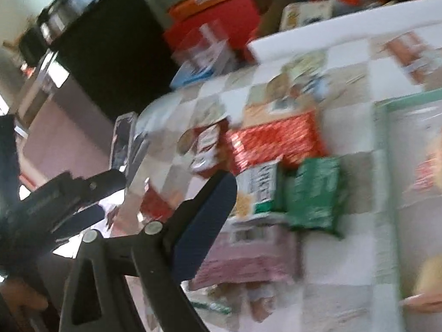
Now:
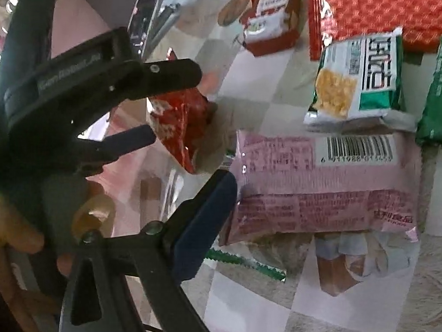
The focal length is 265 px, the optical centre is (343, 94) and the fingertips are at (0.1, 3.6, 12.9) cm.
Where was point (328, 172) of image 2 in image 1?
[236, 248]
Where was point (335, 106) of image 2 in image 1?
[242, 213]
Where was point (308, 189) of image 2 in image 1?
[225, 257]
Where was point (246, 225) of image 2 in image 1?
[199, 278]
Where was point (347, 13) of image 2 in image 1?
[249, 148]
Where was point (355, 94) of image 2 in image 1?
[251, 205]
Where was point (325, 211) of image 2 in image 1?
[236, 269]
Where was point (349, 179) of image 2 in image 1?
[245, 252]
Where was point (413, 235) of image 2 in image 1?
[293, 282]
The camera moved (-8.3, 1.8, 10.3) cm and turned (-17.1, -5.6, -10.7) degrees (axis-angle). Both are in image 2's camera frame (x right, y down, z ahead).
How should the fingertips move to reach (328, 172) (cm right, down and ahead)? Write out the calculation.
Match in image 1: (236, 248)
Lens distortion: too large to triangulate
Depth ≈ 11.6 cm
Right of the camera = (x - centre x) * depth / focal length = (328 - 343) * 11.6 / 265 = -0.7 cm
Down from the camera = (y - centre y) * depth / focal length = (172 - 94) * 11.6 / 265 = 3.4 cm
From the fingertips = (right, down, depth) - fingertips = (-0.7, 3.4, 11.6) - (0.1, 3.6, 12.9) = (-0.8, -0.2, -1.3) cm
If I closed now, would that point be between the fingertips? yes
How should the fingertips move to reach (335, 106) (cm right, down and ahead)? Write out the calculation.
Match in image 1: (242, 213)
Lens distortion: too large to triangulate
Depth ≈ 15.1 cm
Right of the camera = (x - centre x) * depth / focal length = (335 - 343) * 15.1 / 265 = -0.5 cm
Down from the camera = (y - centre y) * depth / focal length = (106 - 94) * 15.1 / 265 = 0.7 cm
From the fingertips = (right, down, depth) - fingertips = (-0.5, 0.7, 15.1) - (0.1, 3.6, 12.9) = (-0.6, -2.9, 2.2) cm
If I closed now, would that point be between the fingertips? no
